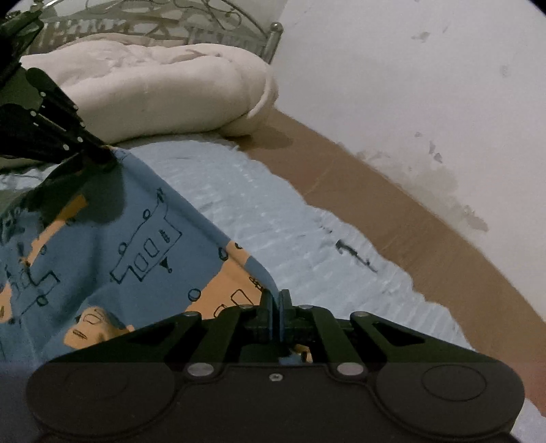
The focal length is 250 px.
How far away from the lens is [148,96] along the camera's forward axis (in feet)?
1.29

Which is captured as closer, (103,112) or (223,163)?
(103,112)

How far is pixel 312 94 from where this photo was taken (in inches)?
50.17

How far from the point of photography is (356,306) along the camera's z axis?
273 mm

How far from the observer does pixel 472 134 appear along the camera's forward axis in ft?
2.41

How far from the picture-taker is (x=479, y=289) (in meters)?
0.54

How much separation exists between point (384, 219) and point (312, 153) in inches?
15.53

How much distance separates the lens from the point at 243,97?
605mm

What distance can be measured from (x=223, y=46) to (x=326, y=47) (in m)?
0.82

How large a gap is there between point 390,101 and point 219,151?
0.89 meters

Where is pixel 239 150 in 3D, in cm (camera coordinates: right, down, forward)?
(-9.8, -22.3, 65.6)

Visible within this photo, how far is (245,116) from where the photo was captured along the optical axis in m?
0.66

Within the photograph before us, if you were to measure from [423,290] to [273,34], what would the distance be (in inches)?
65.68

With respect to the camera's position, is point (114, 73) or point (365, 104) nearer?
point (114, 73)

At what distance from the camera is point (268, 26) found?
1.26 meters

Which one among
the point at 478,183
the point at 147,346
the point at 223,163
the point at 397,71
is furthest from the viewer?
the point at 397,71

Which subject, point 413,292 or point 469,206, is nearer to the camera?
point 413,292

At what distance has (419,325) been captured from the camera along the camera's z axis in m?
0.27

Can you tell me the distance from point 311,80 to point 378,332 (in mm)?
1490

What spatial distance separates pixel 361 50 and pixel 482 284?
1161 mm

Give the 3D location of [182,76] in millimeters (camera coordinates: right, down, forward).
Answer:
(-200, -338, 445)

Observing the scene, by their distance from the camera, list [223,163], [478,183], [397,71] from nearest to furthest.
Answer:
[223,163] < [478,183] < [397,71]

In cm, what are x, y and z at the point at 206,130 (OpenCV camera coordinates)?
(-18.4, -27.8, 62.9)
